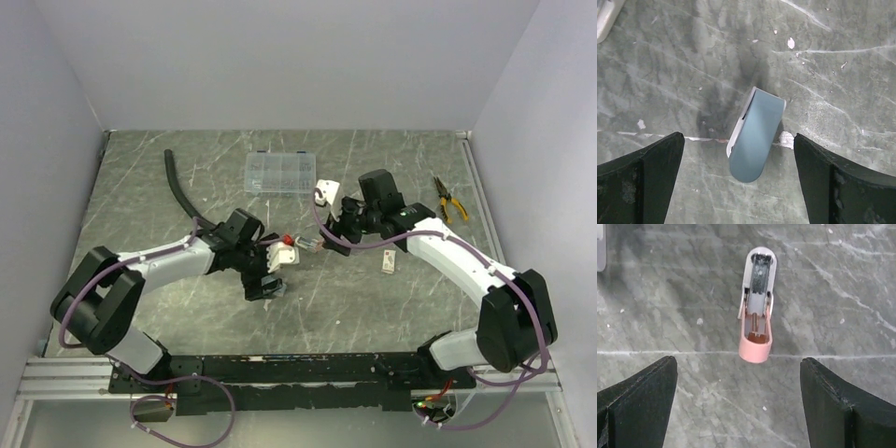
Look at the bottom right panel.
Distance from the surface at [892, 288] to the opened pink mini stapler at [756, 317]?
140 millimeters
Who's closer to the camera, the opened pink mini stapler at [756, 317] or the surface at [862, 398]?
The surface at [862, 398]
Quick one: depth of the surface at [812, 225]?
280 millimeters
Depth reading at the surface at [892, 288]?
288 millimeters
